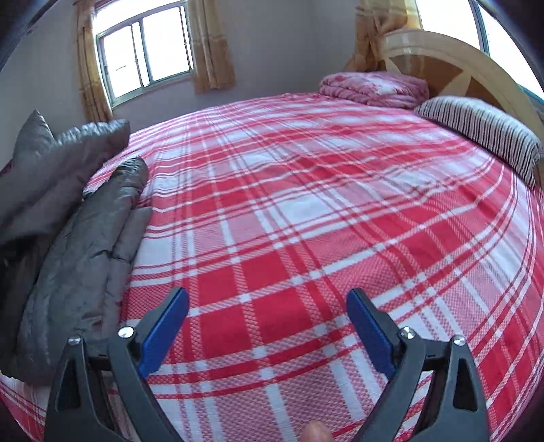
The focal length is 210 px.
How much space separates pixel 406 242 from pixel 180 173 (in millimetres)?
347

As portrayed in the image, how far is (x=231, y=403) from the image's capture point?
8.3 centimetres

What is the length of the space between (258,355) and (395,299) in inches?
3.63

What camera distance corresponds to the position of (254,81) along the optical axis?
166.3cm

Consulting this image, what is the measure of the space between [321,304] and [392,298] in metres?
0.048

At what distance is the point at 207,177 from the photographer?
306 mm

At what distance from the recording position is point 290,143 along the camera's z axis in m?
0.357

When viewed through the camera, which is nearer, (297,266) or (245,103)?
(297,266)

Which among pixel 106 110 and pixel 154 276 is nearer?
pixel 154 276

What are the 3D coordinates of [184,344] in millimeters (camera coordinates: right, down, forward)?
(-52, 72, 114)

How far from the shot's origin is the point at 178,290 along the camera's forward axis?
0.104 meters

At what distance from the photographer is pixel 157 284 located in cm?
15.9

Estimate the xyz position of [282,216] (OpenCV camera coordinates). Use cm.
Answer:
(1.7, -1.6, 20.4)

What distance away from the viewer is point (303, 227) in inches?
7.24

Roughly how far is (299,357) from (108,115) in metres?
2.353

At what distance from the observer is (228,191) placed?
0.862 ft

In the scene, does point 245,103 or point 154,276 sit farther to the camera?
point 245,103

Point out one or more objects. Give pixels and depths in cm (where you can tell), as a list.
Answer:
- wooden headboard [476, 65]
- striped pillow [483, 133]
- bare red plaid bedspread [306, 204]: 21.1 cm
- pink folded quilt [374, 88]: 67.4 cm
- curtained window [146, 58]
